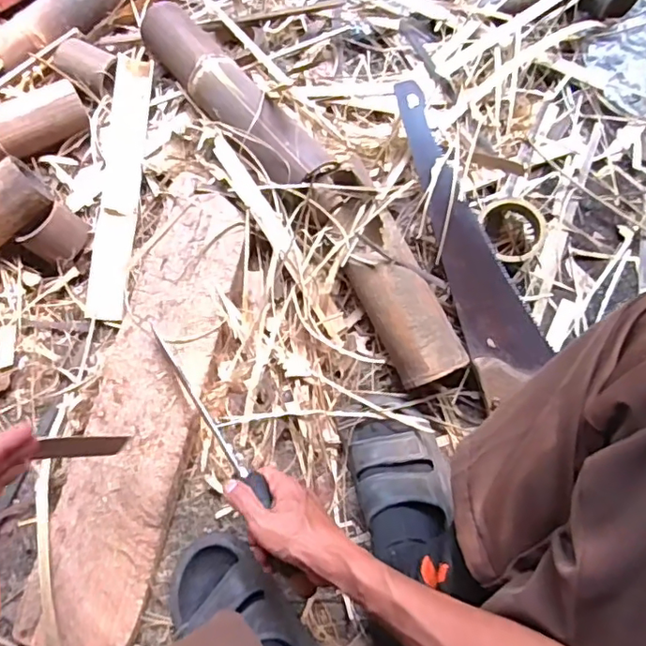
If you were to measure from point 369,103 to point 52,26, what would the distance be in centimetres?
48.4

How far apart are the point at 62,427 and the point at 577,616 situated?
0.568 meters

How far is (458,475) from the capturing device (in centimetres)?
53.1

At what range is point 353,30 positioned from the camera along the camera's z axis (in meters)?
0.799

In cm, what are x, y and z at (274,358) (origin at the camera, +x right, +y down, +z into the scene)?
(-5.9, 4.1, 68.7)

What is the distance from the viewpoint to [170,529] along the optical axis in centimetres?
67.5

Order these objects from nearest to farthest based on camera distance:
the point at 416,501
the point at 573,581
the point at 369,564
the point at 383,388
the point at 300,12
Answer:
the point at 573,581 < the point at 369,564 < the point at 416,501 < the point at 383,388 < the point at 300,12

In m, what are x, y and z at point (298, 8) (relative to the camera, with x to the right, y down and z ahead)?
(-0.037, -0.476, 0.799)

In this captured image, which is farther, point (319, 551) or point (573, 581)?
point (319, 551)

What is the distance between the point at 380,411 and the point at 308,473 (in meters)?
0.114

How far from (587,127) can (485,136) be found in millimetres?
156

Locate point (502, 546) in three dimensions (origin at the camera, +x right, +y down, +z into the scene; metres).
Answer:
(0.146, 0.179, 0.473)

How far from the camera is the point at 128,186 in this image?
755mm

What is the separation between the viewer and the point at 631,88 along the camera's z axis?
775 mm

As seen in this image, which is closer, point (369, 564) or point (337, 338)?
point (369, 564)

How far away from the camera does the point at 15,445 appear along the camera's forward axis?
16.57 inches

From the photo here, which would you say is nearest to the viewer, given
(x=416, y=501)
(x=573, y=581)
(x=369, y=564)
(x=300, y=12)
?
(x=573, y=581)

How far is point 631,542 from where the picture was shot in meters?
0.360

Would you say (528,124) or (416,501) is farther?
(528,124)

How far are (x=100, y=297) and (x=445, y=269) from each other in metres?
0.442

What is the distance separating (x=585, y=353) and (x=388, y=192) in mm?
356

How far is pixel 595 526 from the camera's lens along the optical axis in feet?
1.211

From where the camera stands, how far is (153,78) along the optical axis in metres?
0.798
